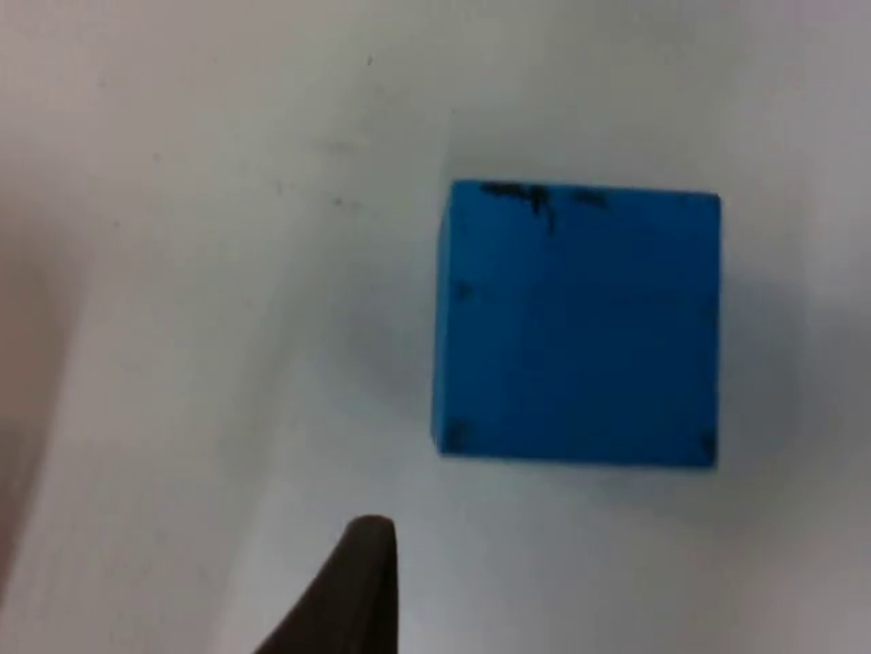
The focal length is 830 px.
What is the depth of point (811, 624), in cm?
20.2
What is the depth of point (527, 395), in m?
0.148
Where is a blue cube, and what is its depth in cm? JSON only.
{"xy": [579, 326], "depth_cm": 14.9}
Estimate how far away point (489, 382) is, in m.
0.149
